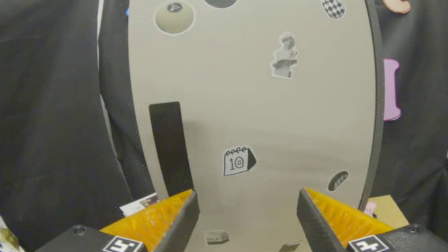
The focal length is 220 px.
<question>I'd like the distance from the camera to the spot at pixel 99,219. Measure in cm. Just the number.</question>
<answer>100.1</answer>
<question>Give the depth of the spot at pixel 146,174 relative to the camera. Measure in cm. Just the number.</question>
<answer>113.3</answer>
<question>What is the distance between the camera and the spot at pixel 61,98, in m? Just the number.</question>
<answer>0.886</answer>
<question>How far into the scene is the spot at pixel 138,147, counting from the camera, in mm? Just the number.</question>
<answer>1107</answer>
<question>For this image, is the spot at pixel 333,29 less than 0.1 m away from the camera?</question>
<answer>No.</answer>
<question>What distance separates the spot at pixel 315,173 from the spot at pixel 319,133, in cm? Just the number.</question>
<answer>7.3</answer>
